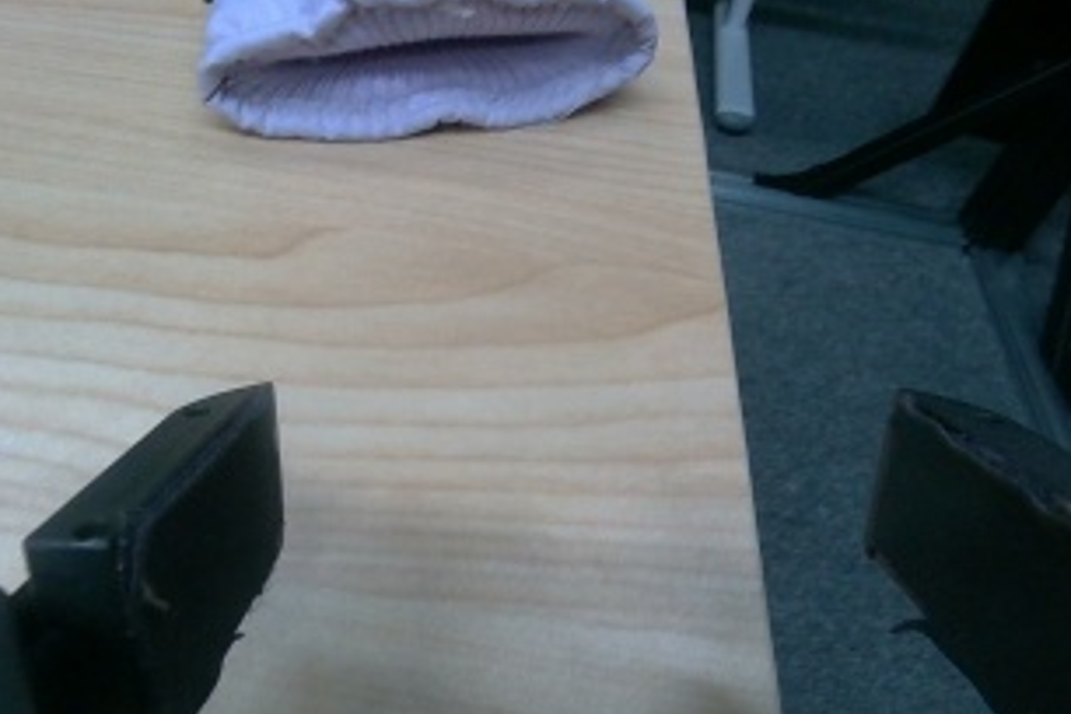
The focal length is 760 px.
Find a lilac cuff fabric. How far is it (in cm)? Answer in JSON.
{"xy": [355, 57], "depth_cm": 18.9}
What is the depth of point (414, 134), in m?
0.200
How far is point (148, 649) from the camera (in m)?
0.065
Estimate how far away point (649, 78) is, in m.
0.234
